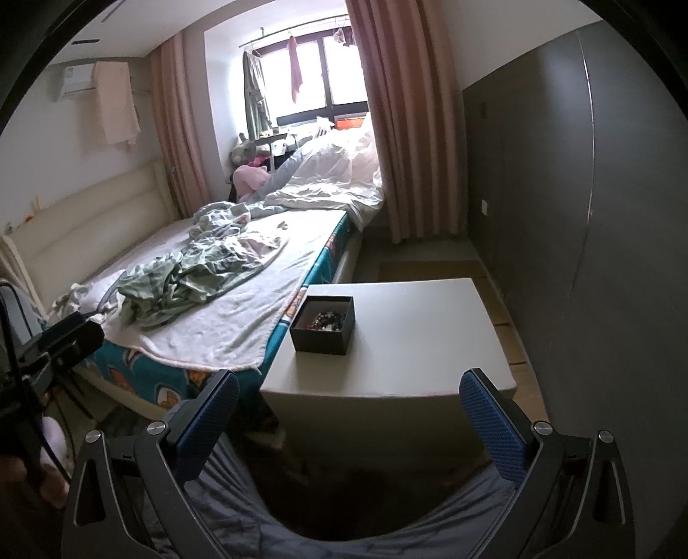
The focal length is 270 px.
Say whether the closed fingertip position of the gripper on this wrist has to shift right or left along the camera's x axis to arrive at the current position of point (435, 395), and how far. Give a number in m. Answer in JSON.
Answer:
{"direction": "right", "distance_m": 0.138}

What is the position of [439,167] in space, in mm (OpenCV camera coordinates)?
(666, -923, 1666)

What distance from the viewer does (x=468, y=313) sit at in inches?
21.15

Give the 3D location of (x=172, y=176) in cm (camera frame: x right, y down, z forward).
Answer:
(-171.0, -117.7, 198.5)

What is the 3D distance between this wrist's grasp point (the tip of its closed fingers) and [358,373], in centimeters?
33.5

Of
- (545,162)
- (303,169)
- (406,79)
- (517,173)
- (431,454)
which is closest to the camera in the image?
(431,454)

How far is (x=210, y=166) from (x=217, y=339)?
2160 millimetres

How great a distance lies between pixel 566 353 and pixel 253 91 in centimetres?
290.5

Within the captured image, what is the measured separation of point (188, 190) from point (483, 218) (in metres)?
2.485

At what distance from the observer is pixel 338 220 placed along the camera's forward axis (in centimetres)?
123.8

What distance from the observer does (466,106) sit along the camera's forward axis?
1.385 metres

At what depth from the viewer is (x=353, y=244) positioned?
1.464m

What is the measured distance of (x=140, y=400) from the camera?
612 millimetres

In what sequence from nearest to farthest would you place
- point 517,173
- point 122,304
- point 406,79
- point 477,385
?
point 477,385 → point 122,304 → point 517,173 → point 406,79

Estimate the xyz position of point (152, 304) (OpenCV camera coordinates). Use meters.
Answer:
(-0.597, 0.026, 0.653)

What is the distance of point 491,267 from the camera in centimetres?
143.2

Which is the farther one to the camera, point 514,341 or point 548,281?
point 514,341

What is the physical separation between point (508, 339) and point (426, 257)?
89.5 centimetres

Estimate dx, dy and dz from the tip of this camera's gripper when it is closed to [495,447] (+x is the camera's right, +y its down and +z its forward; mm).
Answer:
(54, 20, -54)

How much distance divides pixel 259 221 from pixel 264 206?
8.54 inches

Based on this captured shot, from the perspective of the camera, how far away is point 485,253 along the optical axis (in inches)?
60.20

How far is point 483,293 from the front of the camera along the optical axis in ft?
4.354

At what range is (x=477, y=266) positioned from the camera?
1577mm

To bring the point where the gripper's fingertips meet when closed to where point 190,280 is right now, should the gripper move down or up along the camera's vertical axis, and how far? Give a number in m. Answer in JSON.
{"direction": "up", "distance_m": 0.086}

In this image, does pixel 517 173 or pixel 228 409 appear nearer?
pixel 228 409

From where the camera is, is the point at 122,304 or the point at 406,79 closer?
the point at 122,304

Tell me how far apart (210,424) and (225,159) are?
2.622 meters
